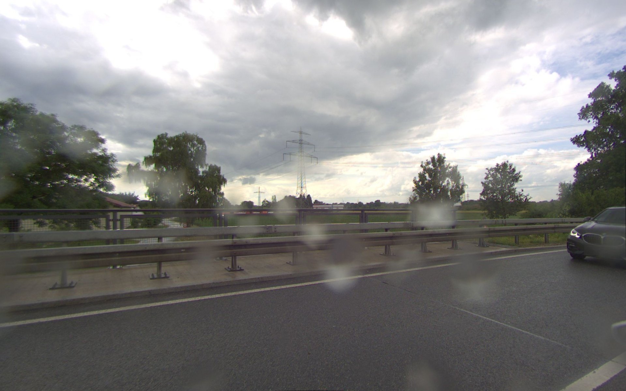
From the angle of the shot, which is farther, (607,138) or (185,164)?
(607,138)

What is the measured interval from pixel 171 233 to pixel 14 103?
23.2 m

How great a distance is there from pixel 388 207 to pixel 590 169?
71.5 meters

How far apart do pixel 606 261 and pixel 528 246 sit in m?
2.19

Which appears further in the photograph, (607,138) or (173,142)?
(607,138)

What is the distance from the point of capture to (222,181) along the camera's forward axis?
160 ft

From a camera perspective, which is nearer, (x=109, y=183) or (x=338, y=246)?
(x=338, y=246)

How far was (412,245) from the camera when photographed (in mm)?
9627

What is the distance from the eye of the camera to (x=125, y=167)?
44.7m

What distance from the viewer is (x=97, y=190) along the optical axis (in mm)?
22306

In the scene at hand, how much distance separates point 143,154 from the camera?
42346 mm

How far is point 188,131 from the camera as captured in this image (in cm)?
4864

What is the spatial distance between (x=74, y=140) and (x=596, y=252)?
26.8 meters

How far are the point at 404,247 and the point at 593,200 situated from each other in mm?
23571

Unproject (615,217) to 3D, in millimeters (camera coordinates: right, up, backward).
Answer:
(7584, -471, -8122)

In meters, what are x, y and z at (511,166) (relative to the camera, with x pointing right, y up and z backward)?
(26.30, 4.01, -43.06)

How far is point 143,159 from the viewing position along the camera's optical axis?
42.4 metres

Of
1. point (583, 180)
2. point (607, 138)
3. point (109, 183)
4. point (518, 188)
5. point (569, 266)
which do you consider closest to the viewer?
point (569, 266)

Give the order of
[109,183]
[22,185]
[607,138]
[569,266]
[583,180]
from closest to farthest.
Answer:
1. [569,266]
2. [22,185]
3. [109,183]
4. [583,180]
5. [607,138]

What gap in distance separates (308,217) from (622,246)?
7779 mm

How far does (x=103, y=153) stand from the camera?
2166 cm

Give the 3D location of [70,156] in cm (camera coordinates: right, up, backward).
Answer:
(-1459, 237, -1912)

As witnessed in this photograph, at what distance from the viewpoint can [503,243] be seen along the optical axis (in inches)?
401
